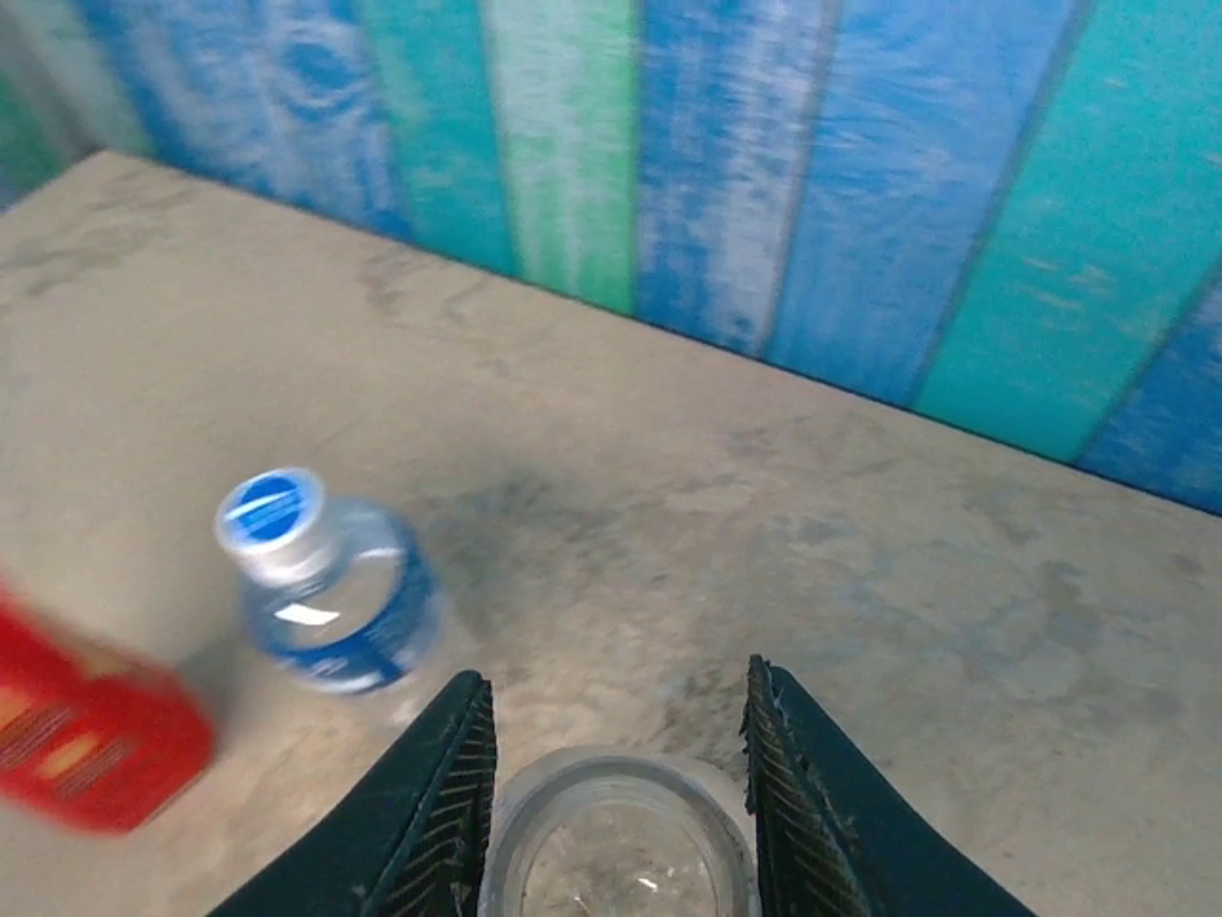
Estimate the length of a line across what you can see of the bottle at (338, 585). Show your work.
Actual size: about 6.2 cm
Endpoints: (279, 661), (394, 514)
Apparent size = sqrt((394 - 279)^2 + (661 - 514)^2) = 187 px
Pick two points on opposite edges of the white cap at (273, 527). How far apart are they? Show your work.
Actual size: about 3.5 cm
Endpoints: (260, 475), (288, 584)
Apparent size = sqrt((288 - 260)^2 + (584 - 475)^2) = 113 px
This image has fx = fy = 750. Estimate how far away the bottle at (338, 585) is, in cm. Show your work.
Distance from the camera = focal length * actual size / apparent size = 750 * 6.2 / 187 = 24.9 cm
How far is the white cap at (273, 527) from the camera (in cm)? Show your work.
Distance from the camera = focal length * actual size / apparent size = 750 * 3.5 / 113 = 23.2 cm
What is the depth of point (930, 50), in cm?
31.6
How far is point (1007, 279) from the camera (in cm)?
37.3
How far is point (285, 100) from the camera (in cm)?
53.1
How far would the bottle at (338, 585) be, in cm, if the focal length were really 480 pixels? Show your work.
Distance from the camera = focal length * actual size / apparent size = 480 * 6.2 / 187 = 15.9 cm
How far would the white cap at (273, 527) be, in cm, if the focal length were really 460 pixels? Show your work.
Distance from the camera = focal length * actual size / apparent size = 460 * 3.5 / 113 = 14.2 cm
